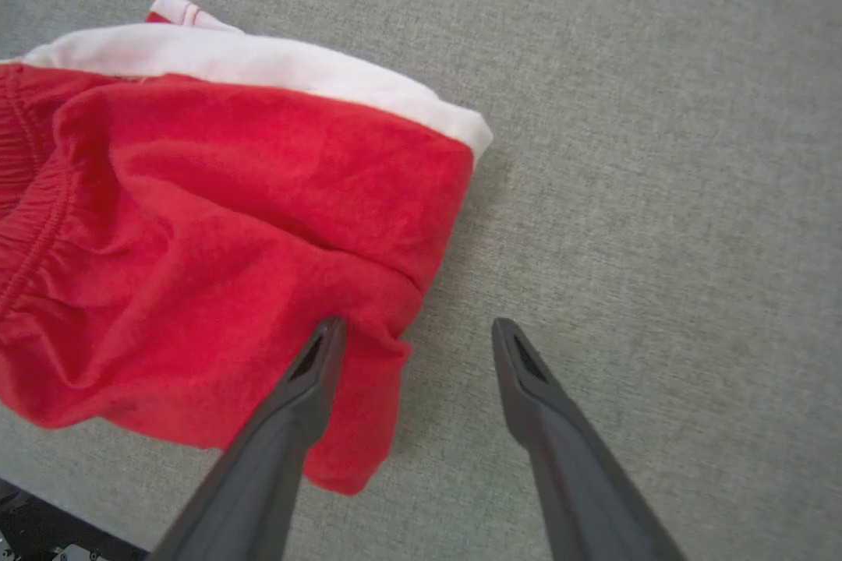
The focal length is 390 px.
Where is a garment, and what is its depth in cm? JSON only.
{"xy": [217, 234], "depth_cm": 12.1}
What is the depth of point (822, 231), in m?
0.148
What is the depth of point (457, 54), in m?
0.158
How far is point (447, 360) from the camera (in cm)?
14.7
